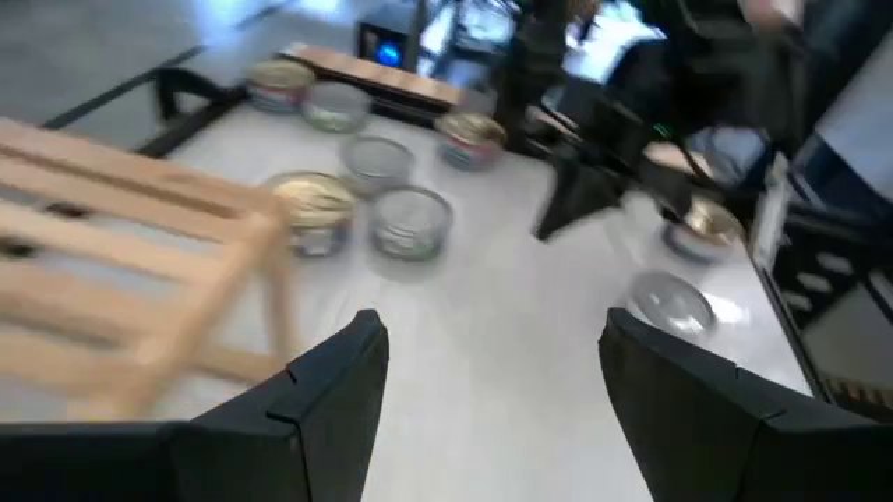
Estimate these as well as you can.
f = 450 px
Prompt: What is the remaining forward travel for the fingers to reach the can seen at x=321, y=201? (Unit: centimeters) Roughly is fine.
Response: 33cm.

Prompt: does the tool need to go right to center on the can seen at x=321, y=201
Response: No.

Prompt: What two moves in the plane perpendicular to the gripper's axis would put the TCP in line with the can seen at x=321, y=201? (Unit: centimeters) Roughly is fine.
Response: 14cm to the left; 4cm down.

